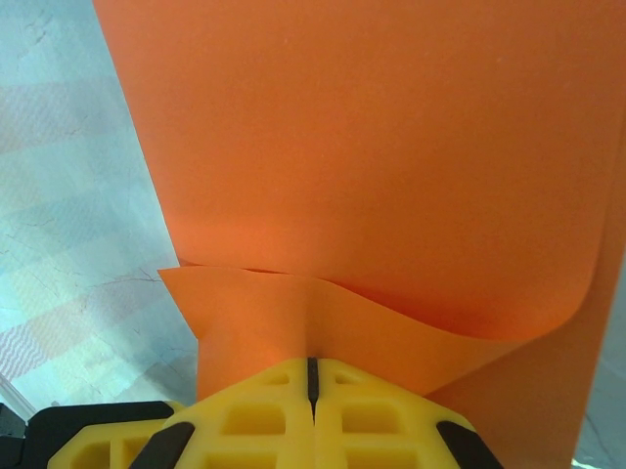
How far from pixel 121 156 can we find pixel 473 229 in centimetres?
9.8

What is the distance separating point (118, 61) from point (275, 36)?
48 millimetres

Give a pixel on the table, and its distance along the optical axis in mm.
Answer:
(68, 176), 139 mm

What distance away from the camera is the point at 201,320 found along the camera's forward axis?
0.111m

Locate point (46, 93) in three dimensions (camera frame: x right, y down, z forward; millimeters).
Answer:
(-86, -47, 124)

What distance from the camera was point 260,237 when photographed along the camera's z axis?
8.5 cm

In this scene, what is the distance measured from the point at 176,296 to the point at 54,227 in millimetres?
95

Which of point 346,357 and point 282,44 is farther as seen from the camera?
point 346,357

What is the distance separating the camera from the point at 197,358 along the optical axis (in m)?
0.132

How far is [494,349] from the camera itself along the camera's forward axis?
0.204ft

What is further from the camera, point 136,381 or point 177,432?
point 136,381

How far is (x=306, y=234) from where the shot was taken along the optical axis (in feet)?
0.253

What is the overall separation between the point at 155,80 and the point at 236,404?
71mm

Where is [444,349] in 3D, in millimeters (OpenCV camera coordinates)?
(24, 20, 68)

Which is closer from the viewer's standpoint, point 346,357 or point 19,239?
point 346,357

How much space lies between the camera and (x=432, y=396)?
7.4 cm

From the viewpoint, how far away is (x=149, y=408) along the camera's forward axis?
123 mm

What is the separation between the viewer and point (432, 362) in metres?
0.070
